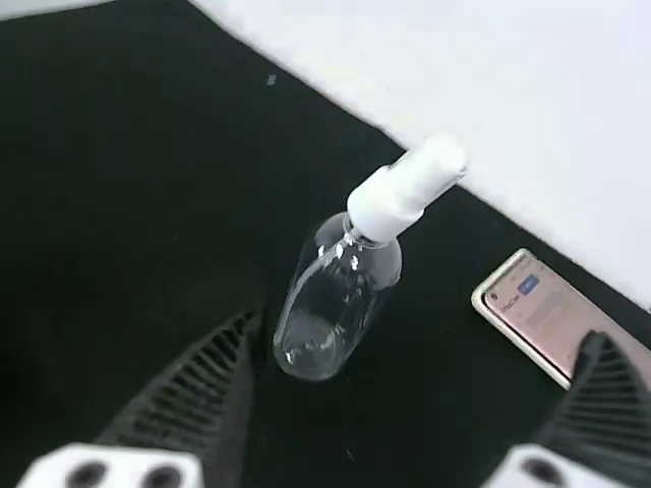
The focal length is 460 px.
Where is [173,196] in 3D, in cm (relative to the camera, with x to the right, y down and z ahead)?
(-9.3, -2.6, 29.4)

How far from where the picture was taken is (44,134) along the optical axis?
299 mm

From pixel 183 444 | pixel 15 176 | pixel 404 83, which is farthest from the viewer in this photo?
pixel 404 83

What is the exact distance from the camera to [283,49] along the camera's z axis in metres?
0.409

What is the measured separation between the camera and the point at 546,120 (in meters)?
0.366

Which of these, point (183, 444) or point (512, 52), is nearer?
point (183, 444)

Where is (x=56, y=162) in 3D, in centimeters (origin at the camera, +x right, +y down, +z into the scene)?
(-16.4, -4.7, 28.9)

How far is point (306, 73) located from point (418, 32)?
100mm

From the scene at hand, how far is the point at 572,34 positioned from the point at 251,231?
0.277 m

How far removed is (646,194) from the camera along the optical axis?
1.159 feet

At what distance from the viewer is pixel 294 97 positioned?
370 millimetres

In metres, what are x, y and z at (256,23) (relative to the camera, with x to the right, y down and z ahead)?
(-0.056, -0.192, 0.417)

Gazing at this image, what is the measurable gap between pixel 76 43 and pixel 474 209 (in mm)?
328

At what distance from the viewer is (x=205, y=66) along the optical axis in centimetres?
37.1

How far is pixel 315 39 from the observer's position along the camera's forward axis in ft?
1.352

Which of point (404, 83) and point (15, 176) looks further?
point (404, 83)

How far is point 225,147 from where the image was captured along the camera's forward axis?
32.5cm

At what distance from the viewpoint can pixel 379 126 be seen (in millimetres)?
393

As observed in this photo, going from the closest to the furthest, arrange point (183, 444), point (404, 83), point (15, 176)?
point (183, 444) < point (15, 176) < point (404, 83)

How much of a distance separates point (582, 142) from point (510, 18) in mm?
111

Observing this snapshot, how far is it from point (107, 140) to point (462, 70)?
27.6cm

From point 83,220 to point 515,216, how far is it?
0.309 meters
